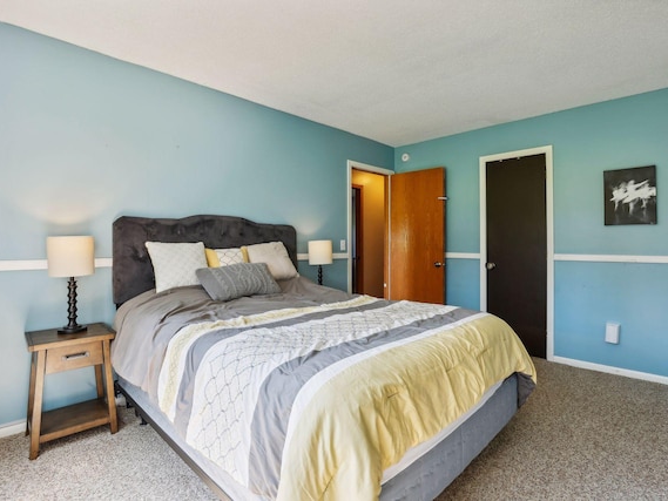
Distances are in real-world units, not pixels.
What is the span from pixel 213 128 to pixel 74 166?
3.62 feet

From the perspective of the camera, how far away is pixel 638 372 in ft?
10.6

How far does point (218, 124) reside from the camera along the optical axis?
3.16m

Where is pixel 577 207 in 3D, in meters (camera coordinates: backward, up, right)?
(-3.55, 0.42, 2.36)

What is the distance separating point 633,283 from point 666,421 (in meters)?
1.28

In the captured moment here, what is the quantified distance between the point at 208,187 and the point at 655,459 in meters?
3.48

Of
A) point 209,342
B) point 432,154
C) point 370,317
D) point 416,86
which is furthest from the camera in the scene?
point 432,154

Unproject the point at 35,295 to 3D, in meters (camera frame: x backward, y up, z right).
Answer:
(-2.29, -0.29, -1.90)

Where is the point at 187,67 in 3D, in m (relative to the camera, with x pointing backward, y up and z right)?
(-2.71, 1.37, -1.10)

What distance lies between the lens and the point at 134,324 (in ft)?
7.11

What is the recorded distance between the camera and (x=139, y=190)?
271 centimetres

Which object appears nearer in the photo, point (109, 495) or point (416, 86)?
point (109, 495)

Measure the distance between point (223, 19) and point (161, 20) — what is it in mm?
373

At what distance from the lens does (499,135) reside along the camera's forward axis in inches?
160

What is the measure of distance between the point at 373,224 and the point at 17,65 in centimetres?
480

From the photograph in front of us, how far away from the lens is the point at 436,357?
60.5 inches

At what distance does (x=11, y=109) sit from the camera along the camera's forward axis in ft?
7.22

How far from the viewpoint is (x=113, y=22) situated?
7.09 ft

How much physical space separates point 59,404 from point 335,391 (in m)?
2.25

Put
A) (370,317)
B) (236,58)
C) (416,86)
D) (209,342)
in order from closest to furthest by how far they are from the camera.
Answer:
(209,342) → (370,317) → (236,58) → (416,86)

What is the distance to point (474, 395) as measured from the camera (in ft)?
5.36

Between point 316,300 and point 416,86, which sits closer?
point 316,300

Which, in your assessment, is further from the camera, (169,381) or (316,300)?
(316,300)
